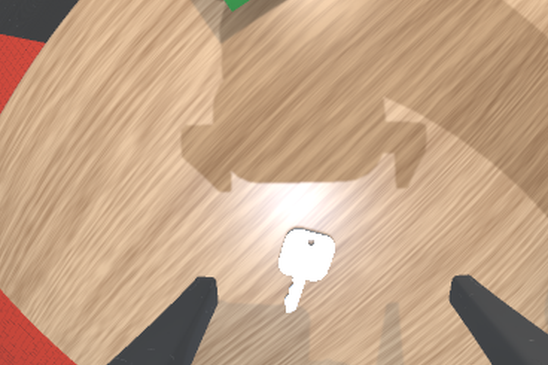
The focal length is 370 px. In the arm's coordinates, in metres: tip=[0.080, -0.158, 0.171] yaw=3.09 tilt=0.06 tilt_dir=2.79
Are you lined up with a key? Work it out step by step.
Key: at (304, 259)
Spot straight below the gripper: (316, 220)
Gap right in the image ~ -0.006 m
Gap up in the image ~ -0.021 m
Image right, in the arm's axes = (cos(yaw), sin(yaw)) = (cos(3.09), sin(3.09)) = (-0.999, 0.052)
Image up, in the arm's axes = (-sin(yaw), cos(yaw)) = (-0.052, -0.999)
Move = gap right * image right + gap up * image up = -0.006 * (-0.999, 0.052) + (-0.021) * (-0.052, -0.999) = (0.007, 0.021) m
Target = tip + move = (0.080, -0.158) + (0.007, 0.021) = (0.087, -0.137) m
Distance to move = sqrt(0.007**2 + 0.021**2) = 0.022 m
Lined up (within 0.02 m)? 0.022 >= 0.02, so no
